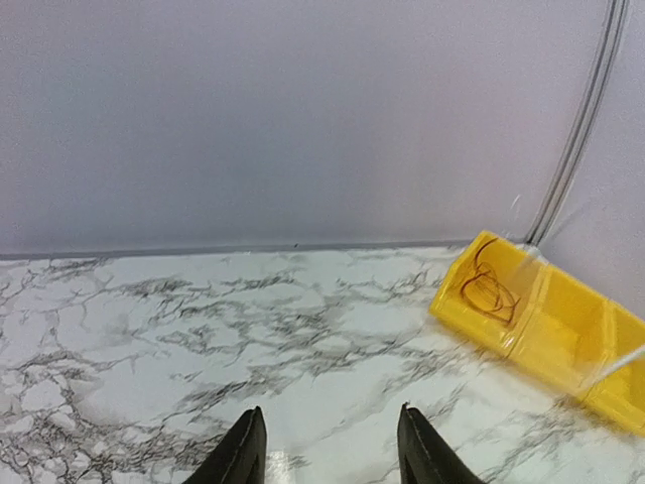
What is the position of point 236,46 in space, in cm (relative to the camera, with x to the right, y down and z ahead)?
(-11.4, -24.9, 36.0)

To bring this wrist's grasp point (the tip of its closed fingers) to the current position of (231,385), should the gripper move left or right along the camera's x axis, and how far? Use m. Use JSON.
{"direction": "left", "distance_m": 0.102}

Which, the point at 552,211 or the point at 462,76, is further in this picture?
the point at 552,211

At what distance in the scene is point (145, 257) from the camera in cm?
46.2

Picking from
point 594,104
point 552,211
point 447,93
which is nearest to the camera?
point 447,93

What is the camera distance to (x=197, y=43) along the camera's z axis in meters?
0.345

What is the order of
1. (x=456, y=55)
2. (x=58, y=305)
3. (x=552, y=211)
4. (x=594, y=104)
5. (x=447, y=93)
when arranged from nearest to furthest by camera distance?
(x=58, y=305), (x=456, y=55), (x=447, y=93), (x=594, y=104), (x=552, y=211)

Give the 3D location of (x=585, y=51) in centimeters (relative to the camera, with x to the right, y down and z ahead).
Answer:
(48.8, -37.5, 44.6)

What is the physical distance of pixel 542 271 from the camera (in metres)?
0.430

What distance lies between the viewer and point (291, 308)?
1.400 ft

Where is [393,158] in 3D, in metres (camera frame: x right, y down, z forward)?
(0.100, -0.138, 0.506)

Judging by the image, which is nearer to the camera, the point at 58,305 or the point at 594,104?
the point at 58,305

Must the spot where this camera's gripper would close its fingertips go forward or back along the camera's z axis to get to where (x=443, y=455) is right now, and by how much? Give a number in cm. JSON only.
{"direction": "back", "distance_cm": 2.9}

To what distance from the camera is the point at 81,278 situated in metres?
0.401

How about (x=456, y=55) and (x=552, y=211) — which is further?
(x=552, y=211)

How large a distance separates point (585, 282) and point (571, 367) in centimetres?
28.0

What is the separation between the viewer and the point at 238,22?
0.343 metres

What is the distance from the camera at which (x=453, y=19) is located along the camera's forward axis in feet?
1.277

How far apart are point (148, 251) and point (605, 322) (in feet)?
2.217

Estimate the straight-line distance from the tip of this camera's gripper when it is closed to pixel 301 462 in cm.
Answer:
22.4

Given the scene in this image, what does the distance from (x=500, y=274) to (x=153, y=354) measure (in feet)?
1.662

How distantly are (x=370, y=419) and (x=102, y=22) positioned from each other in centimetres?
55.3

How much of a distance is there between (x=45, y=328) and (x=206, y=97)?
0.364 meters

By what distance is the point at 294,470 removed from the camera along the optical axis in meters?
0.259

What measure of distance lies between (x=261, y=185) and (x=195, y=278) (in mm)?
163

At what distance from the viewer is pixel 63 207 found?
1.349 ft

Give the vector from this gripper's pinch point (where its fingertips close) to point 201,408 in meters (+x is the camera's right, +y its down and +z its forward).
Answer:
(-0.127, 0.104, 0.201)
